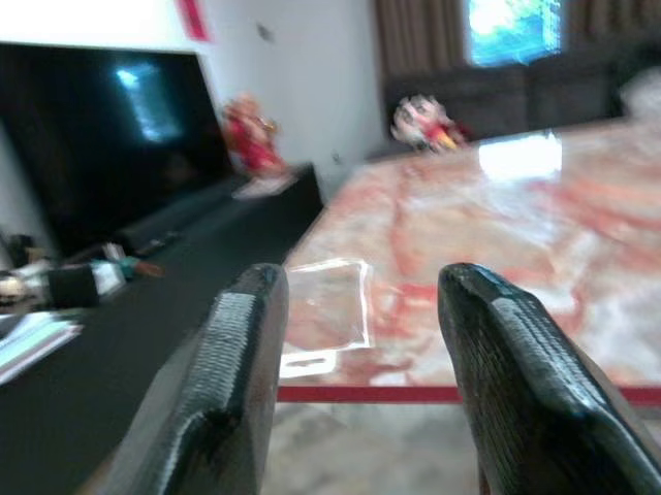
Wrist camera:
> Would you say point [9, 381] or point [323, 306] is farther from the camera?
The more distant is point [9, 381].
> How far is point [351, 350] from me, looking through this camera? Report lengths in cm.
Roughly 35.7cm from the viewpoint.
> which is nearer, point [616, 236] or point [349, 204]
Should be point [616, 236].
> What distance is point [503, 330] from the camera at? Report lengths in cm.
Somewhere near 6.5cm.
